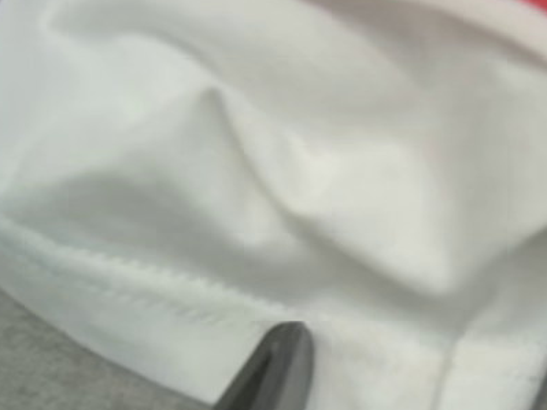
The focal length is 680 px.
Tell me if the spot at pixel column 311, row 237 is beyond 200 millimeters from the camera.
No

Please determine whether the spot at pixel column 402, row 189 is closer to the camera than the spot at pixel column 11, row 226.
Yes

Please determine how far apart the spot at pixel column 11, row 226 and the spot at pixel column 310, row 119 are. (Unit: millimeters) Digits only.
49

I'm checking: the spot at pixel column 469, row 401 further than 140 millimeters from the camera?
No

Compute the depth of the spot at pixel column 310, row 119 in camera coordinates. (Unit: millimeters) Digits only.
98

